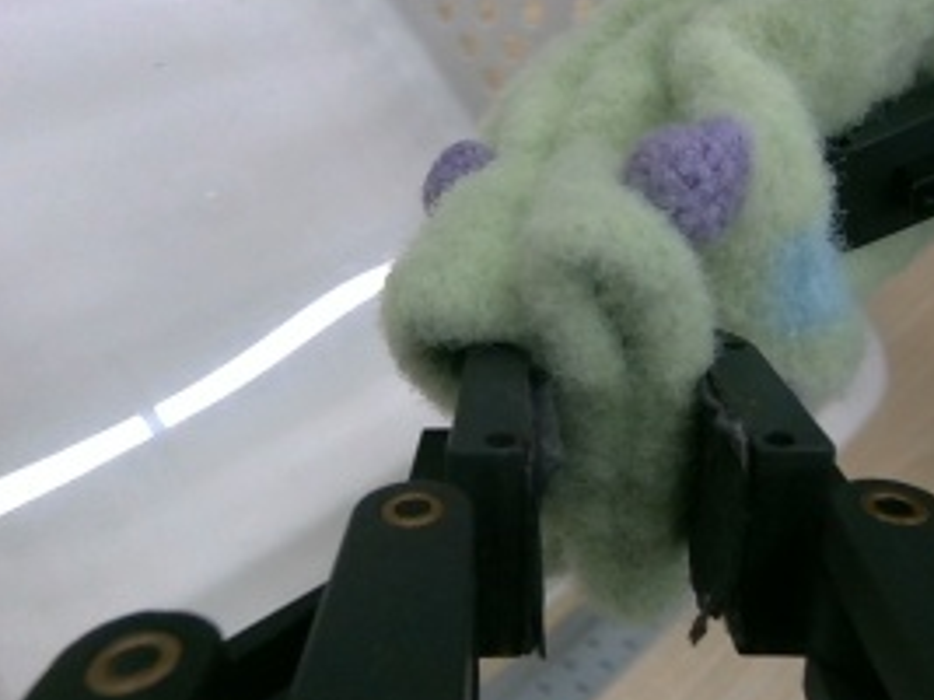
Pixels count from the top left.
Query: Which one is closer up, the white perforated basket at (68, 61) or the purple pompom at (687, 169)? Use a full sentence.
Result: Weighing the white perforated basket at (68, 61) against the purple pompom at (687, 169) for camera distance, the nearer is the purple pompom.
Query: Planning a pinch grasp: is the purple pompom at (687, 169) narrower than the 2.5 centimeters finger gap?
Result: Yes
